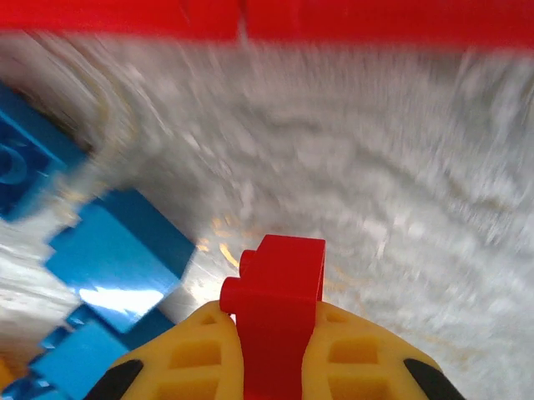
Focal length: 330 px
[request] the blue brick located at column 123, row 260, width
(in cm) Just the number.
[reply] 3.9
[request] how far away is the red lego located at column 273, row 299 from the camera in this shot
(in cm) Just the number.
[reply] 7.6
